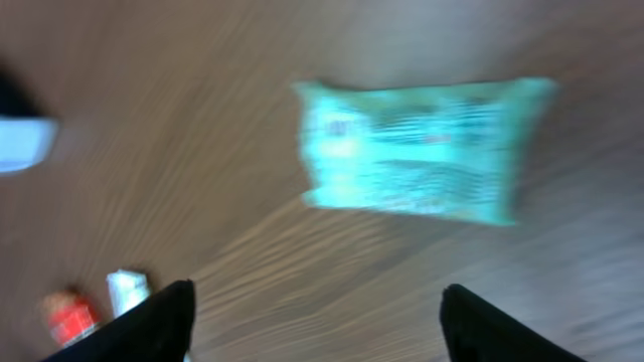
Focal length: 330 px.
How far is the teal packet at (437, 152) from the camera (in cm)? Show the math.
Real size ≈ 14.2 cm
Edges: (301, 156), (524, 151)
Size in the image = √((524 − 301)² + (156 − 151)²) = 223 px
Distance = focal length × real size ÷ size in the image = 330 × 14.2 ÷ 223 = 21.0 cm
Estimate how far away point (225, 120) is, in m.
0.260
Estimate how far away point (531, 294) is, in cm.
20.7
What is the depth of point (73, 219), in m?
0.401
